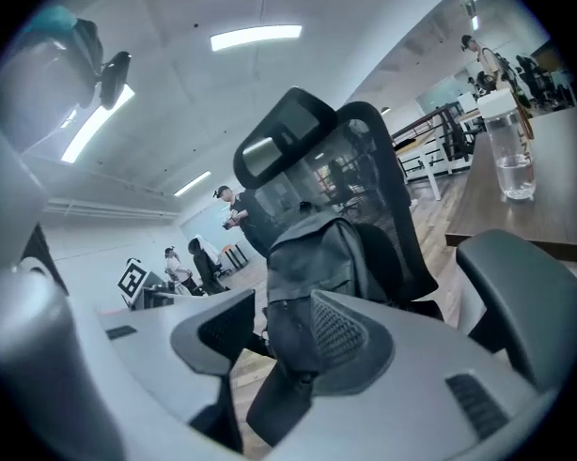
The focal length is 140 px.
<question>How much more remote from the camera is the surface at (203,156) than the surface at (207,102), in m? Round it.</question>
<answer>Around 1.47 m.</answer>
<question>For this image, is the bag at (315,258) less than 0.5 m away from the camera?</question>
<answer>Yes.</answer>
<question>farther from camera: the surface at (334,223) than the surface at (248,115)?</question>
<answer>No.</answer>
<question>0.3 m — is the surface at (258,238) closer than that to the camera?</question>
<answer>No.</answer>
